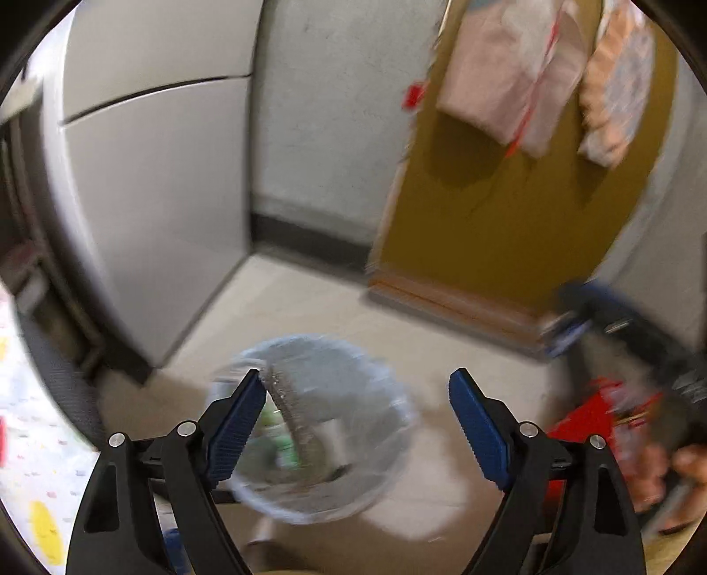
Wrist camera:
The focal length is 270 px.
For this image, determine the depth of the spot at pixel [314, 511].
about 24.4 centimetres
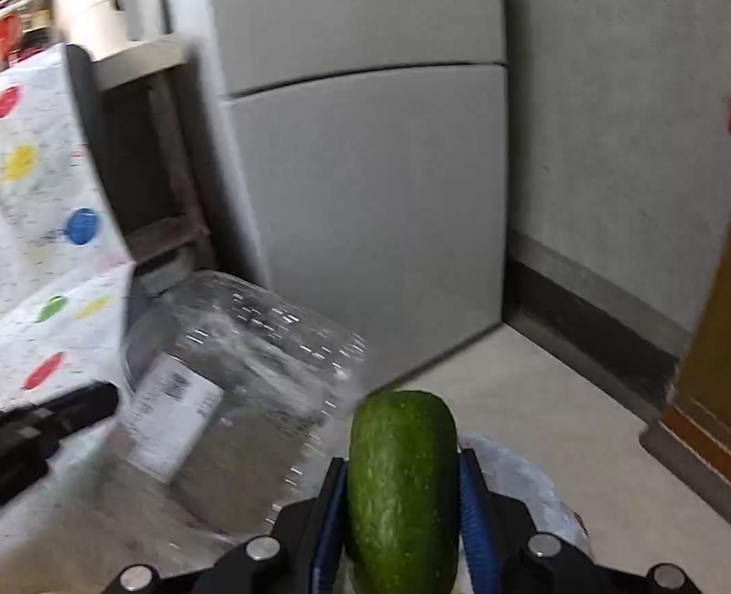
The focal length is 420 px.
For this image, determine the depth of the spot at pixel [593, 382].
about 78.8 centimetres
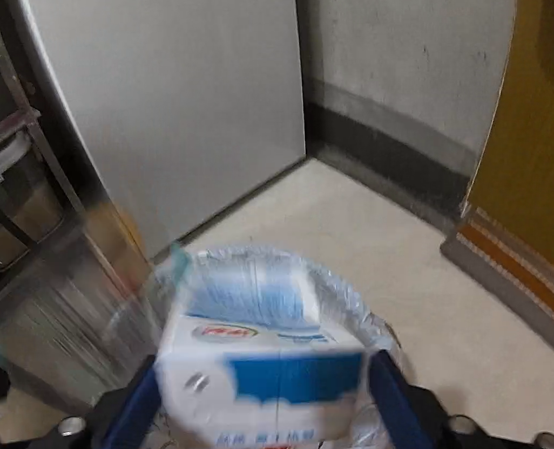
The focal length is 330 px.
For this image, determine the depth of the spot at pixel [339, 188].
about 82.1 centimetres
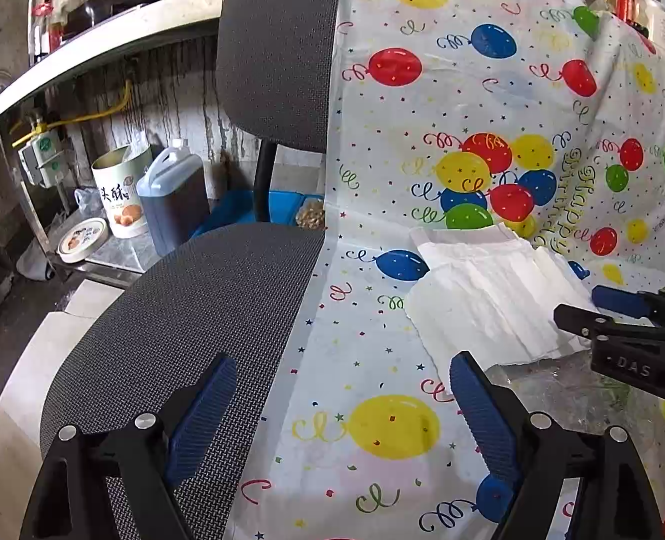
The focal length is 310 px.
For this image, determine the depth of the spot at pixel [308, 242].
about 30.2 centimetres
